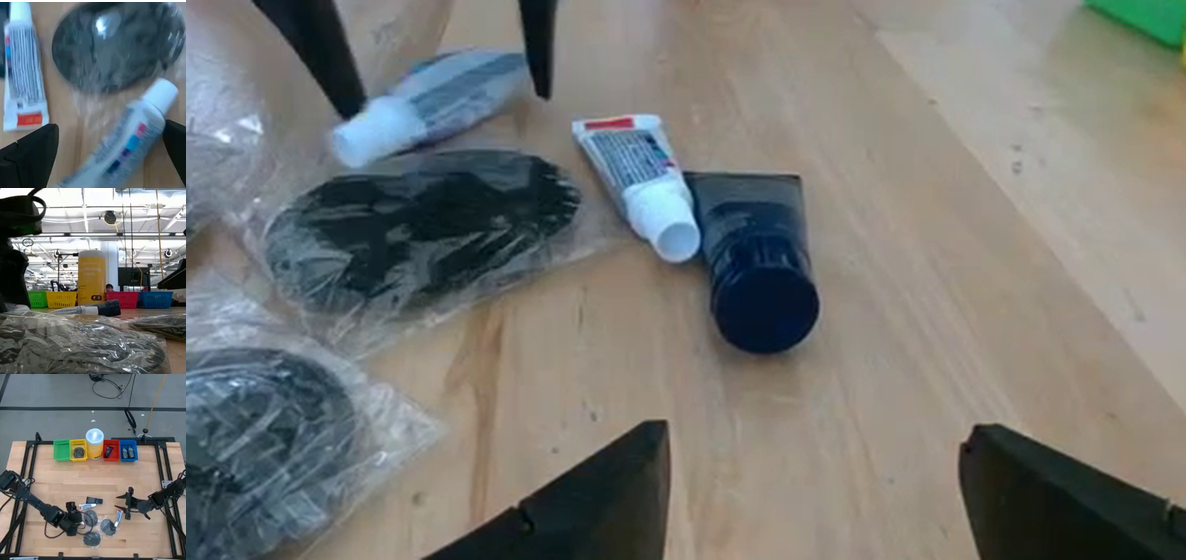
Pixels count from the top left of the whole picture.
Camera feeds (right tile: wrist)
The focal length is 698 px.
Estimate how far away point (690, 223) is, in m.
0.220
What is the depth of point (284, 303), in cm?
20.4
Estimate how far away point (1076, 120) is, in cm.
33.5
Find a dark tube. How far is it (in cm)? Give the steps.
Position in the image: (754, 252)
Endpoints: (705, 268), (807, 250)
Apparent span = √((807 − 705)² + (268 − 250)²) = 104 px
Real span ≈ 3.1 cm
Distance = focal length × real span / apparent span = 698 × 3.1 / 104 = 20.8 cm
